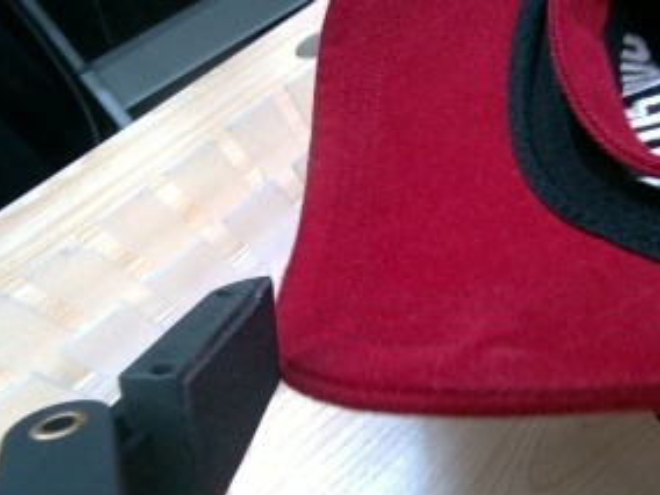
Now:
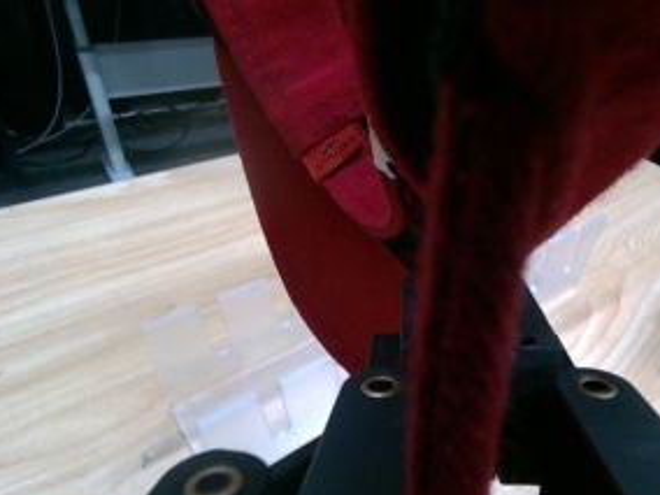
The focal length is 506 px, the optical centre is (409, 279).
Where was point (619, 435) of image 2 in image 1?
on the gripper
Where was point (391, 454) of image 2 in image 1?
on the gripper
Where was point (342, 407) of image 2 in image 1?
on the gripper
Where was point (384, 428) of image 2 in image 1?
on the gripper
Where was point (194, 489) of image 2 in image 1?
on the gripper
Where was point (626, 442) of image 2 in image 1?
on the gripper
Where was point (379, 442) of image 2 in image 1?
on the gripper
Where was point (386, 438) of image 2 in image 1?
on the gripper
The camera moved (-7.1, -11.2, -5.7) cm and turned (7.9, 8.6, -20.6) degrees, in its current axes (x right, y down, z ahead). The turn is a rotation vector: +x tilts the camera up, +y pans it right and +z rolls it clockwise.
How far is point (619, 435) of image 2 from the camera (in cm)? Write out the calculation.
Same point in image 1: it moves with the camera, so can't triangulate
Depth by eye ≈ 6.3 cm
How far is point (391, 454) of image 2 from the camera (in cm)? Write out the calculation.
Same point in image 1: it moves with the camera, so can't triangulate
Depth by eye ≈ 6.2 cm
